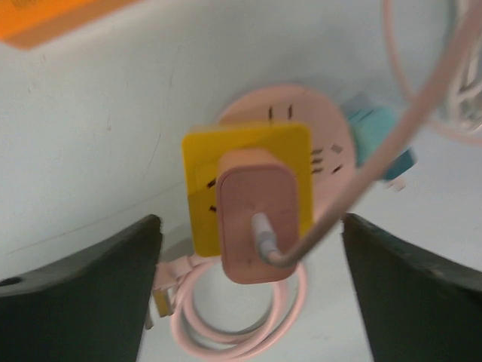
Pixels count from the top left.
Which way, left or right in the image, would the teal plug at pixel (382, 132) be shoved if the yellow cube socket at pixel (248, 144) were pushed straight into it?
right
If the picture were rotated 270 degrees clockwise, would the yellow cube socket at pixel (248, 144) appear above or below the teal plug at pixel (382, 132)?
below
